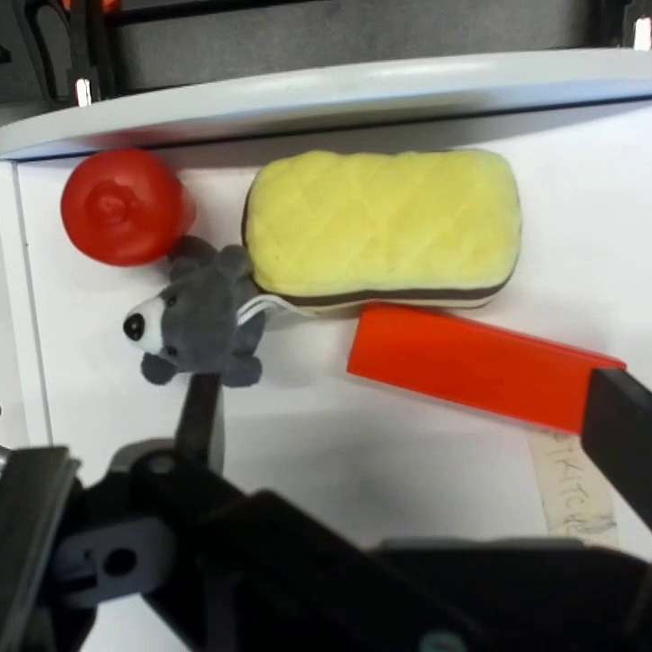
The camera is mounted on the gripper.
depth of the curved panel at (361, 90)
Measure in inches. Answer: 7.5in, roughly.
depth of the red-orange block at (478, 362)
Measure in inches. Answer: 9.2in, roughly.
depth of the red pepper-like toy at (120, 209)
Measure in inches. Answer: 8.1in, roughly.
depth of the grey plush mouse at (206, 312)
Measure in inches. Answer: 8.1in, roughly.
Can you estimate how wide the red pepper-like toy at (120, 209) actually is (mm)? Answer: Around 39mm across.
